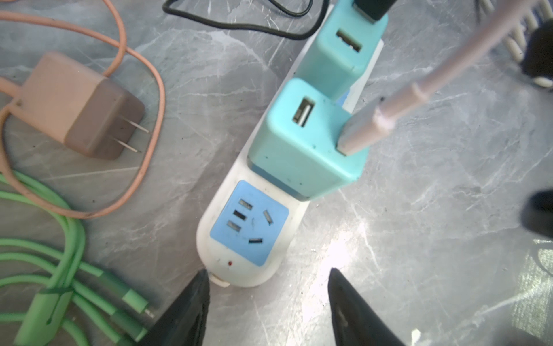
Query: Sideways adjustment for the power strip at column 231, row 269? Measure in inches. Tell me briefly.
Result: Close to 0.8 inches left.
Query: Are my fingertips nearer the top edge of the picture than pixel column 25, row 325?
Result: Yes.
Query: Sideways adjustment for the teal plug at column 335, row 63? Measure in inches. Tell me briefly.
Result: Close to 1.1 inches right.
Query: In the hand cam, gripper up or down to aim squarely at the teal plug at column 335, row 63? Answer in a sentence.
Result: Head up to aim at the teal plug at column 335, row 63.
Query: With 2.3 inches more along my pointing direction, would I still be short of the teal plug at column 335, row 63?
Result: no
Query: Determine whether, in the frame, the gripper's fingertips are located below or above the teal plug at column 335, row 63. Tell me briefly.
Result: In the frame, the gripper's fingertips are below the teal plug at column 335, row 63.
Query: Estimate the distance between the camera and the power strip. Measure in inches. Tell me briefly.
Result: Roughly 4.1 inches.
